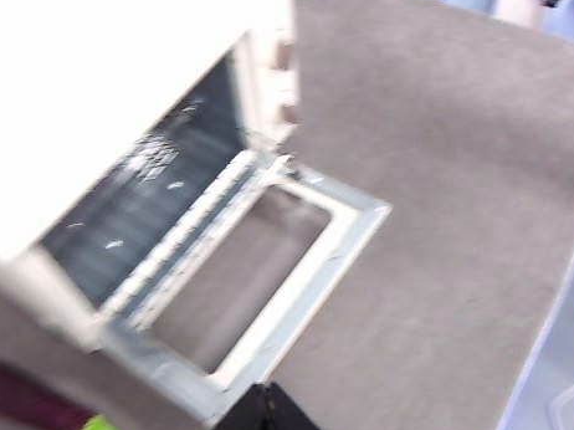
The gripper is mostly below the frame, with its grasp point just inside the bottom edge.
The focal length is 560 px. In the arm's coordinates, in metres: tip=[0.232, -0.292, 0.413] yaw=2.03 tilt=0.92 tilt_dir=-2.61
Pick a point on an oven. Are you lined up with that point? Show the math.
Oven: at (80, 152)
Spot straight below the gripper: below the picture
Offset right in the picture ≈ -0.163 m
Offset up in the picture ≈ 0.285 m
Picture right, in the arm's axes = (cos(yaw), sin(yaw)) = (cos(2.03), sin(2.03)) = (-0.443, 0.896)
Picture up, in the arm's axes = (-sin(yaw), cos(yaw)) = (-0.896, -0.443)
Move = offset right × picture right + offset up × picture up = -0.163 × (-0.443, 0.896) + 0.285 × (-0.896, -0.443) = (-0.183, -0.272) m
Goal = tip + move = (0.232, -0.292) + (-0.183, -0.272) = (0.049, -0.564) m
Distance to move = √((-0.183)² + (-0.272)²) = 0.328 m
Lined up (within 0.02 m)? 0.328 ≥ 0.02, so no
